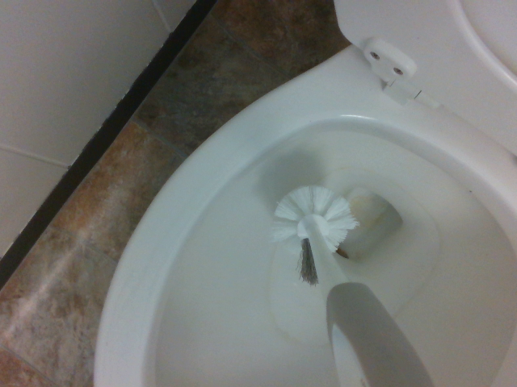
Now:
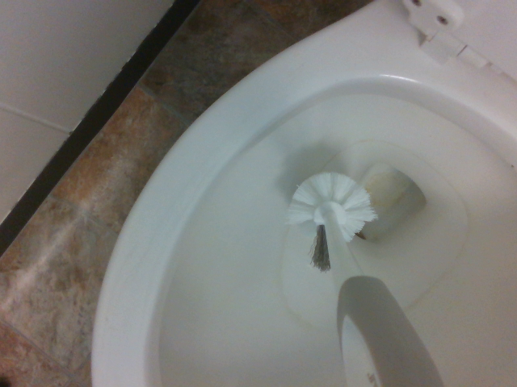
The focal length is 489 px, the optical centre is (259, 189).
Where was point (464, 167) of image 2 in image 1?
[433, 191]
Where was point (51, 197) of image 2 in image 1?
[50, 227]
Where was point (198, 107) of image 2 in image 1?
[189, 138]
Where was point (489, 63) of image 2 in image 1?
[442, 105]
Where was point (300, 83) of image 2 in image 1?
[279, 125]
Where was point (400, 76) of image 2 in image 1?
[366, 116]
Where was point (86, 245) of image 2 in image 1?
[84, 272]
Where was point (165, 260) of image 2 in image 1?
[161, 288]
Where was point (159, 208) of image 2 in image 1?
[155, 240]
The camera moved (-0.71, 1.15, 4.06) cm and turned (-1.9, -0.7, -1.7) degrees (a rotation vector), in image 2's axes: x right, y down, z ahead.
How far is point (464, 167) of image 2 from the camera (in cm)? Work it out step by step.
In image 1: (433, 191)
Lens distortion: small
With the camera's turn undone = (433, 191) rotated by (1.9, 0.7, 1.7) degrees = (440, 180)
Shift in x = 440 − 464 = -24 px
Pixels from centre = 440 − 259 = 181 px
Depth = (focal length × move right − pixels from centre × move ahead) ÷ shift = (489 × (-0.71) − 181 × 4.06) ÷ (-24) = (-347.19 − 734.86) ÷ (-24) = -1082.05 ÷ (-24) = 45.1 cm
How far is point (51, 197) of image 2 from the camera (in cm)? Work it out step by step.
In image 1: (50, 227)
Lens distortion: small
With the camera's turn undone = (50, 227) rotated by (1.9, 0.7, 1.7) degrees = (57, 204)
Shift in y = 204 − 197 = 7 px, too small to triangulate
Depth ≈ 70.5 cm
